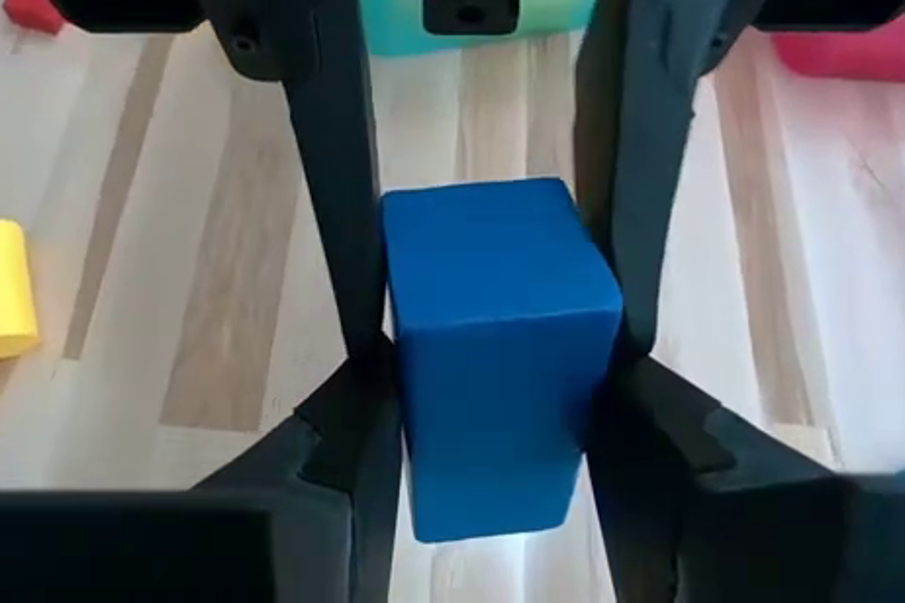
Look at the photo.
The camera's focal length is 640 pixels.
Operator: With a depth crop keeping only points closer than some threshold, which of the blue block at (506, 292) or the red block at (32, 12) could be kept while the other is removed?
Robot: The blue block
Operator: Once the image is turned upside down by a half-turn rotation, is the blue block at (506, 292) on the left or right of the red block at (32, 12)?
Robot: Left
Operator: If the photo were cut along a vertical line running between the red block at (32, 12) and the blue block at (506, 292), which piece would hold the red block at (32, 12), the right or left one?
Robot: Left
Operator: In a camera coordinate system whose z axis points into the scene, would the red block at (32, 12) sit at a lower z than the blue block at (506, 292)?
Robot: No
